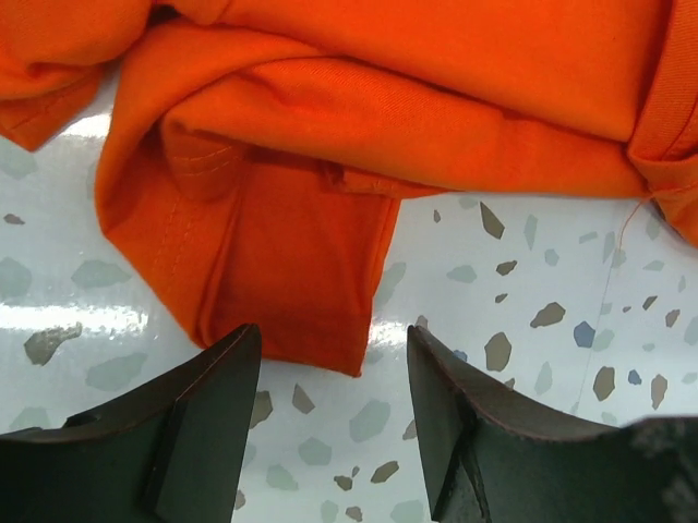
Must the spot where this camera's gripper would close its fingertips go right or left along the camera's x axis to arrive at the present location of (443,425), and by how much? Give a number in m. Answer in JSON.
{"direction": "right", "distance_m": 0.027}

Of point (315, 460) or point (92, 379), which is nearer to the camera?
point (92, 379)

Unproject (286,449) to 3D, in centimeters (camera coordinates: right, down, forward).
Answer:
(-2.8, 7.5, 17.2)

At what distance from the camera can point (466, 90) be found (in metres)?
0.13

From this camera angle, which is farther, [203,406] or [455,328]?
[455,328]

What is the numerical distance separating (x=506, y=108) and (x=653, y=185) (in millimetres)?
84

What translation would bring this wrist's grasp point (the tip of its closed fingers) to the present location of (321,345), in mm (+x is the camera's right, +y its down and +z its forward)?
(-5, 7, 16)

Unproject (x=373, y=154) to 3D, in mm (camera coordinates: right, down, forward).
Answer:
(5, -32, 124)

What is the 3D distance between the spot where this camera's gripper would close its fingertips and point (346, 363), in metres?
0.03

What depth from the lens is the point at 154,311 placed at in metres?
0.15

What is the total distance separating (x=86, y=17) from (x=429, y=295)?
0.14 meters

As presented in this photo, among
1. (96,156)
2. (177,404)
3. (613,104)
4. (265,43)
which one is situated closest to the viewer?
(177,404)

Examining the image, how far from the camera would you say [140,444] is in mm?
64

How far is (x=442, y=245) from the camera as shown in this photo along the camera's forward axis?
17.6cm

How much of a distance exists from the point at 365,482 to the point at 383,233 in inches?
4.37

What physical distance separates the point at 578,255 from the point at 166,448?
0.619 feet

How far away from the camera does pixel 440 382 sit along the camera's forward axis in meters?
0.10

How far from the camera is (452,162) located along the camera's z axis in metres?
0.14

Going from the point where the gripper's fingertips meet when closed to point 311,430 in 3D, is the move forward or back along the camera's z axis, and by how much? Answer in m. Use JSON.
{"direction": "forward", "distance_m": 0.026}

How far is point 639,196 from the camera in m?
0.19

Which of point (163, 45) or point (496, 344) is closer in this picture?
point (163, 45)

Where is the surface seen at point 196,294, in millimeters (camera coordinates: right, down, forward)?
(-53, 10, 141)

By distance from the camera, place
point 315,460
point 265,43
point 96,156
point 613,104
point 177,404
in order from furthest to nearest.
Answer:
point 315,460 > point 613,104 > point 96,156 > point 265,43 > point 177,404

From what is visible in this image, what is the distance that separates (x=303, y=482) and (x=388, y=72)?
0.16m

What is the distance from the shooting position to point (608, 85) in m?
0.15

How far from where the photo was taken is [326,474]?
0.591 feet

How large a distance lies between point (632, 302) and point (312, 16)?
0.20 metres
